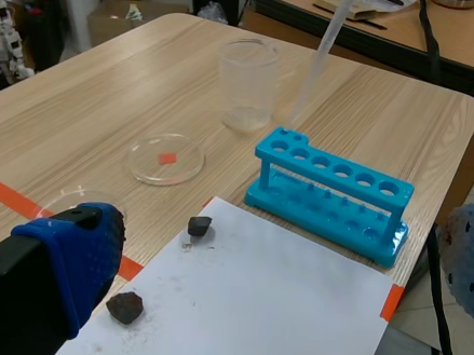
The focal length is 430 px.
What's the blue rack at column 374, row 231's width?
a. 0.6 in
b. 1.1 in
c. 3.1 in
d. 1.8 in
c
Guess how far the blue rack at column 374, row 231 is from the lens.
a. 25.1 in
b. 16.5 in
c. 38.1 in
b
Can you estimate how long the blue rack at column 374, row 231 is?
a. 11.6 in
b. 6.4 in
b
